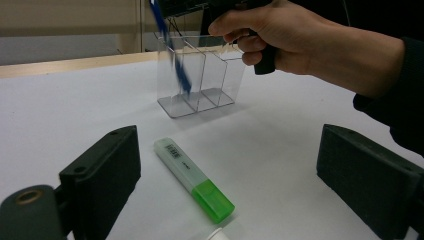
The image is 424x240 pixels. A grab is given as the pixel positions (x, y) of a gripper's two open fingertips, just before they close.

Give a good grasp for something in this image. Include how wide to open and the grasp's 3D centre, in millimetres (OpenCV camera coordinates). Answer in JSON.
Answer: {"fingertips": [[170, 187], [204, 168]], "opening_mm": 46, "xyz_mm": [-26, 63, 240]}

